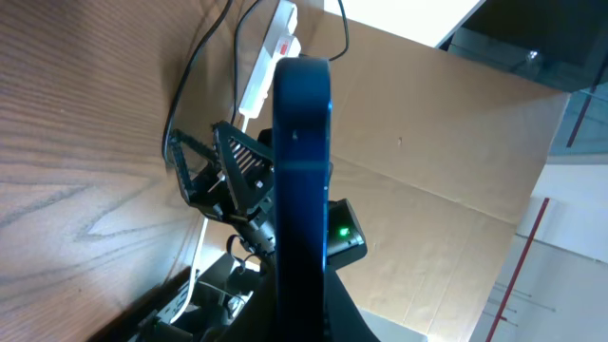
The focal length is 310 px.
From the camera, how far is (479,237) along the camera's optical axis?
0.92 metres

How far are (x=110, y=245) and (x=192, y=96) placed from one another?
0.18 m

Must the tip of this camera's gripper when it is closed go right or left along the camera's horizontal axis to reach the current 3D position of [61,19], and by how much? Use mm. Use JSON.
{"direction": "left", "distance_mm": 138}

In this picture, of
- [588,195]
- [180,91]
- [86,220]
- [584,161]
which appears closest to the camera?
[86,220]

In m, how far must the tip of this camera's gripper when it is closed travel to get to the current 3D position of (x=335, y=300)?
0.03

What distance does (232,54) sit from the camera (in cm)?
42.4

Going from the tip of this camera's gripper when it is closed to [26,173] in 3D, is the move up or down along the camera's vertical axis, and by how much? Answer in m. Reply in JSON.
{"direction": "up", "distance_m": 0.033}

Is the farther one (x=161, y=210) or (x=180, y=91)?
(x=161, y=210)

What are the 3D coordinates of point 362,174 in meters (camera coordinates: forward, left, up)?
(0.950, -0.172, -0.008)

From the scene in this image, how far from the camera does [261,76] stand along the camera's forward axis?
530mm

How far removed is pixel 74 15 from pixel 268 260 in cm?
26.9

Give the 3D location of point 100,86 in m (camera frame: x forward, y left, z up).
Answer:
(0.219, 0.148, 0.061)

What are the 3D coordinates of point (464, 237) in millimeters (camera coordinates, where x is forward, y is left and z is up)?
(927, -476, -197)

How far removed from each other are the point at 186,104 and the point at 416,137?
0.74 meters

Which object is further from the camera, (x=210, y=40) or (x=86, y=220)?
(x=210, y=40)

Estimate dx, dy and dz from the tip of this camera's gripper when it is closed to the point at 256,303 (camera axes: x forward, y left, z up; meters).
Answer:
(-0.027, 0.010, 0.005)

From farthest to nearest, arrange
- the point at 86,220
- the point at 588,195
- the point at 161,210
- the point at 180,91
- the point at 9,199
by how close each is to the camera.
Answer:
1. the point at 588,195
2. the point at 161,210
3. the point at 180,91
4. the point at 86,220
5. the point at 9,199

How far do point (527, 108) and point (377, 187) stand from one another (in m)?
0.49

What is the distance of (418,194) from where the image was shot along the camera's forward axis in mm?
936

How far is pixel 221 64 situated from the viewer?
1.319 ft

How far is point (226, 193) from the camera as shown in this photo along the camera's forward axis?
331mm

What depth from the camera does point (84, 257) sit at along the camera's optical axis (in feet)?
0.91

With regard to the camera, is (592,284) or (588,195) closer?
(588,195)

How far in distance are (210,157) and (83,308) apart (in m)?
0.20

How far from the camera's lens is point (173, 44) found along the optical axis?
0.28m

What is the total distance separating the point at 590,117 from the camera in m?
2.83

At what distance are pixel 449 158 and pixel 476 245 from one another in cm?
27.5
